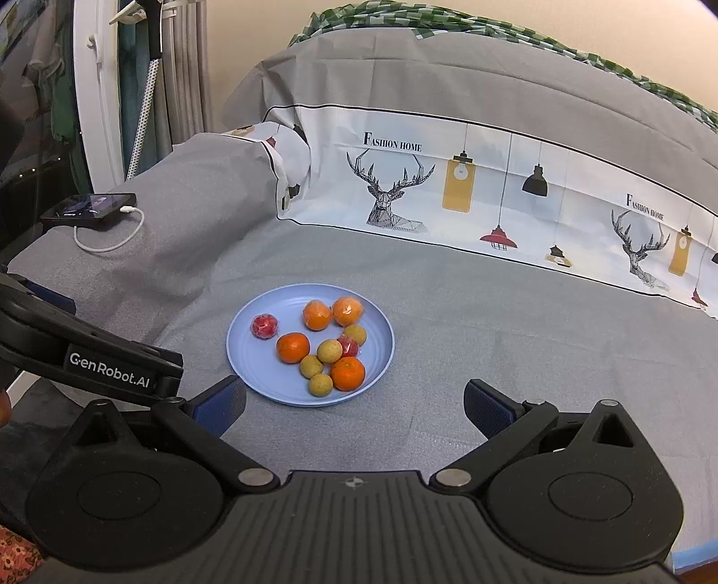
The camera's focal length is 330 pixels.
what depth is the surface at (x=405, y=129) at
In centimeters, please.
64.8 centimeters.

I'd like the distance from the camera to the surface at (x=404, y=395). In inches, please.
14.0 inches.

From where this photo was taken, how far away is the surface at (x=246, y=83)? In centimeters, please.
69.2 centimeters.

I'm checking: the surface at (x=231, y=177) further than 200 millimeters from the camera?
Yes.

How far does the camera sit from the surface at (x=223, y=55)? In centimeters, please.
81.7 centimeters.

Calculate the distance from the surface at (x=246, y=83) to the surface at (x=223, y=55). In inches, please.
12.5 inches.

